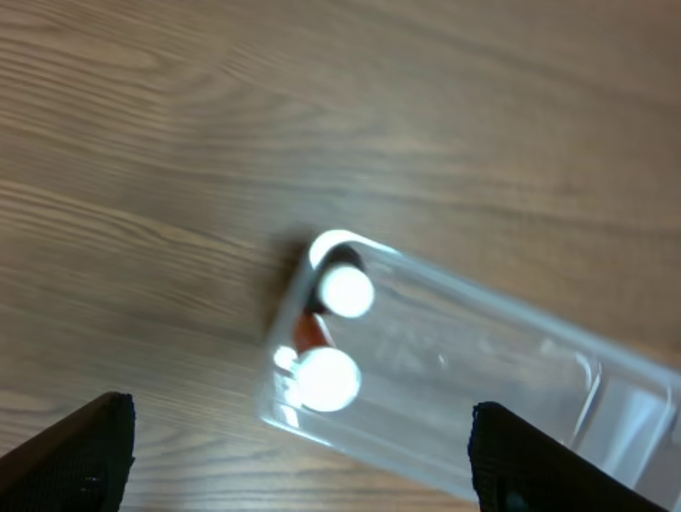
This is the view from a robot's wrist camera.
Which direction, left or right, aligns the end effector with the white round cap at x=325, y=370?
I'd say right.
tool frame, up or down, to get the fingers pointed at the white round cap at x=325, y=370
Go down.
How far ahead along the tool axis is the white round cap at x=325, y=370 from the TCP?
I'd say 12 centimeters.
